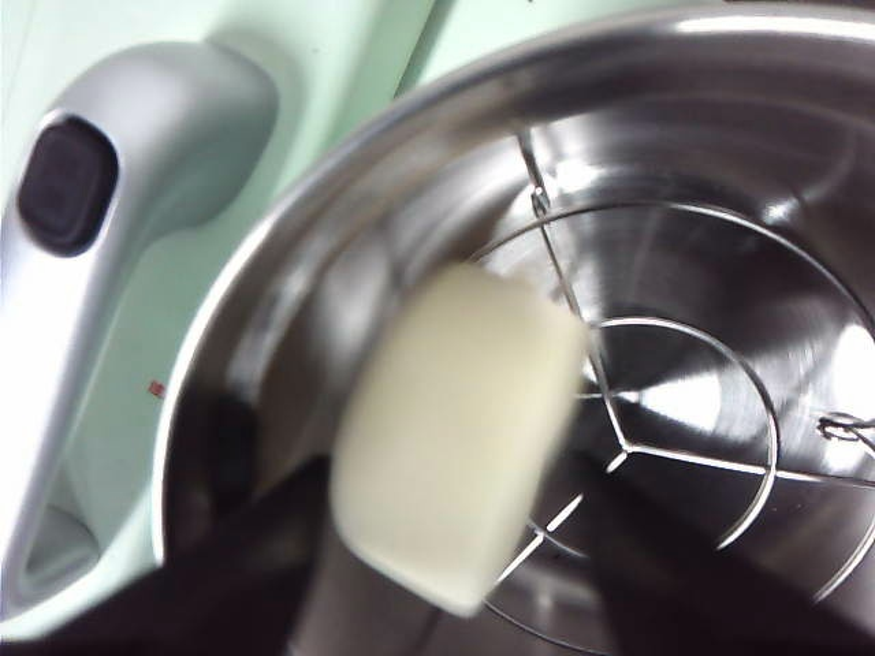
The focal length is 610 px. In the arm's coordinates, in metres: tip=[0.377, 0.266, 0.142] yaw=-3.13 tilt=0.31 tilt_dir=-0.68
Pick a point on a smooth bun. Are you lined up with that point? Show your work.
Smooth bun: pixel (460, 429)
Spot straight below the gripper: (453, 474)
Gap right in the image ≈ 0.005 m
Gap up in the image ≈ 0.016 m
Image right, in the arm's axes = (cos(yaw), sin(yaw)) = (cos(-3.13), sin(-3.13)) = (-1.000, -0.012)
Image up, in the arm's axes = (-sin(yaw), cos(yaw)) = (0.012, -1.000)
Move = gap right × image right + gap up × image up = 0.005 × (-1.000, -0.012) + 0.016 × (0.012, -1.000) = (-0.005, -0.016) m
New position = tip + move = (0.377, 0.266) + (-0.005, -0.016) = (0.372, 0.250) m
Length of the move = √((-0.005)² + (-0.016)²) = 0.017 m
Lined up (within 0.02 m)? 0.017 < 0.02, so yes
